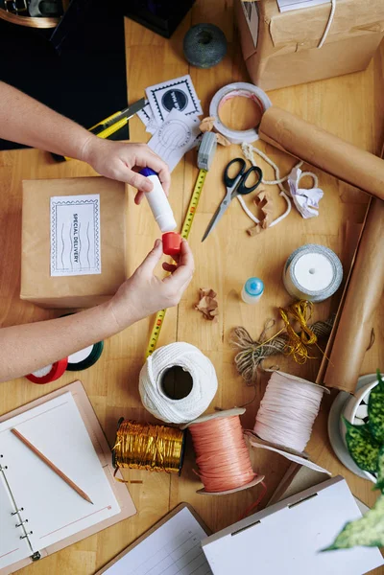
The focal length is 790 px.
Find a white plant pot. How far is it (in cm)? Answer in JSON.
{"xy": [357, 414], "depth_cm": 112.0}
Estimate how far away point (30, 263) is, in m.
1.13
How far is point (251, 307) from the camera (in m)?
1.24
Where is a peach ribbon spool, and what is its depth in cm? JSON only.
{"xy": [222, 453], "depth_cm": 113.9}
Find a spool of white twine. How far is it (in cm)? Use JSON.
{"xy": [187, 365], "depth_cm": 114.1}
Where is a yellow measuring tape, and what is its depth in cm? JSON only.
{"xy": [183, 235], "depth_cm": 125.9}
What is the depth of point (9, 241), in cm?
128.3
